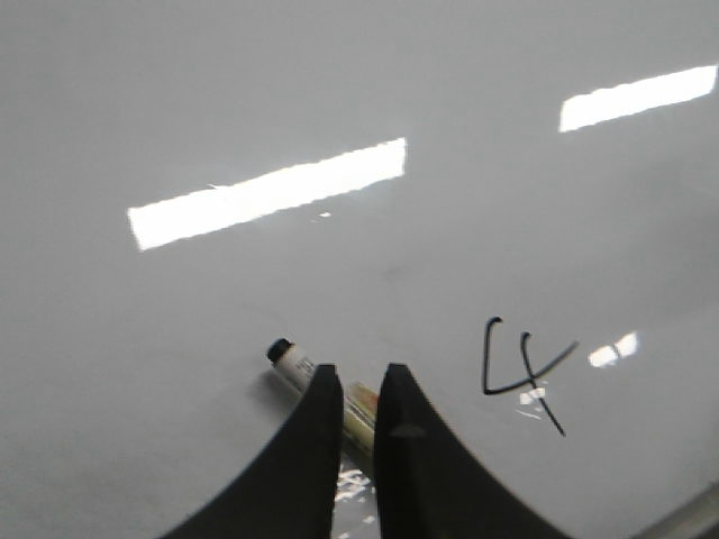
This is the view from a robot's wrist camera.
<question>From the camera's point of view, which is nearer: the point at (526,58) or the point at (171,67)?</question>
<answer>point at (171,67)</answer>
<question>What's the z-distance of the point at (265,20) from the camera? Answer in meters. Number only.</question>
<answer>0.382</answer>
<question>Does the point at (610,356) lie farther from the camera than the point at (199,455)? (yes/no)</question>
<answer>yes</answer>
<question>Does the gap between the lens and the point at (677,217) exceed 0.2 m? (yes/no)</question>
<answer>yes</answer>
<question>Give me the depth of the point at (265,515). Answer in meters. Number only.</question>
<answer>0.064</answer>
